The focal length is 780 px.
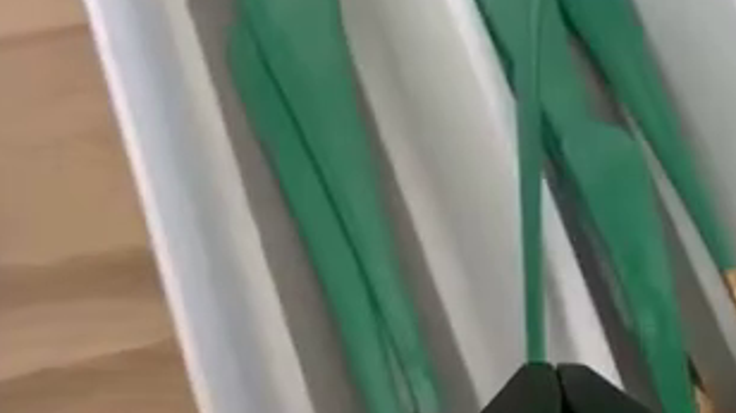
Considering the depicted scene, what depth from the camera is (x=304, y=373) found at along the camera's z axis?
160 millimetres

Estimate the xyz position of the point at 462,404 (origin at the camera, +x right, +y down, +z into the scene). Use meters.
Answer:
(0.019, 0.040, 0.154)

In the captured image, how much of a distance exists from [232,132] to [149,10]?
3.3 cm

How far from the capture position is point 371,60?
0.18 metres

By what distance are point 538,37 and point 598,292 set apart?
6.0cm

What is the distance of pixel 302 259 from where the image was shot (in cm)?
16.9

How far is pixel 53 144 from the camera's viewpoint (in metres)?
0.18

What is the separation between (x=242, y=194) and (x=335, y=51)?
3.8cm

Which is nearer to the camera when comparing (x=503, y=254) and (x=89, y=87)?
(x=503, y=254)

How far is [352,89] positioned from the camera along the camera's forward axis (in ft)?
0.58

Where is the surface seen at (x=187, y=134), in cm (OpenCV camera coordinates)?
(-3.9, -1.5, 17.5)

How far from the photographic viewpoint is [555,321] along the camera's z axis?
0.15m

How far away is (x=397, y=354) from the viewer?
0.505 feet

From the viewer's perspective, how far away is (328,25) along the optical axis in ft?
0.58

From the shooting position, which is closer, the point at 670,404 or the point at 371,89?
the point at 670,404

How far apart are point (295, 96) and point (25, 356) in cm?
7.6

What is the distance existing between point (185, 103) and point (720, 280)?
12.5 cm

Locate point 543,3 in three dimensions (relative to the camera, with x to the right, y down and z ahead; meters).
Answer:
(0.042, -0.047, 0.182)

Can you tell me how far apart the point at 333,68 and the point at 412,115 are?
0.066 ft

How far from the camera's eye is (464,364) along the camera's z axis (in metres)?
0.16
